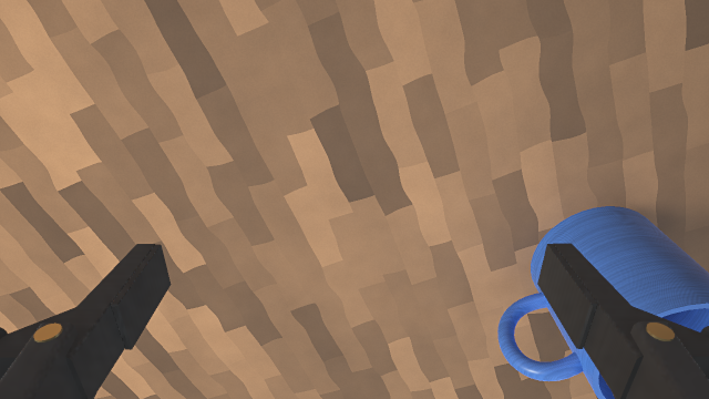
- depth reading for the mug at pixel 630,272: 0.219 m
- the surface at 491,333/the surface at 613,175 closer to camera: the surface at 613,175
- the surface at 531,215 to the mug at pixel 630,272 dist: 0.066 m
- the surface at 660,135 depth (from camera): 0.245 m
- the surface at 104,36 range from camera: 0.218 m
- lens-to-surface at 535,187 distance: 0.262 m
